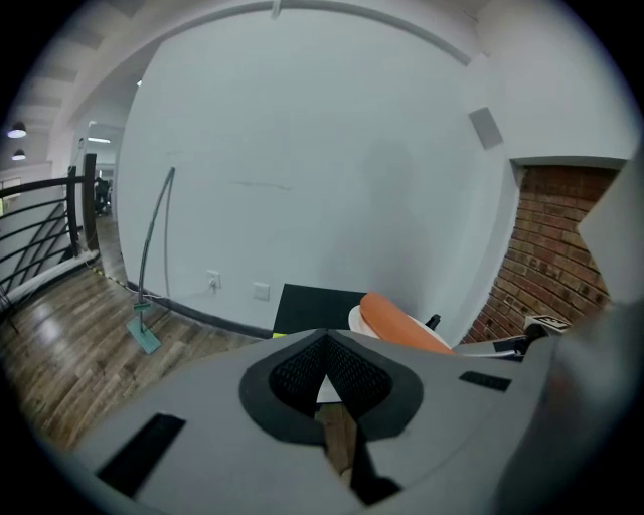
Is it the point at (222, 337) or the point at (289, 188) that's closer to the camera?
point at (289, 188)

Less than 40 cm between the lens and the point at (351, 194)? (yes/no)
no

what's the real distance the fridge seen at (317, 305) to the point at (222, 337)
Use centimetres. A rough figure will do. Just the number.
70

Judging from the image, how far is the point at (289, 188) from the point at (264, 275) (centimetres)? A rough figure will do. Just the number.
42

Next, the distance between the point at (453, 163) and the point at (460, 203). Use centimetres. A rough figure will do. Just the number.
22

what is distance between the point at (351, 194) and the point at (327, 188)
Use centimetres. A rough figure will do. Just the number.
11

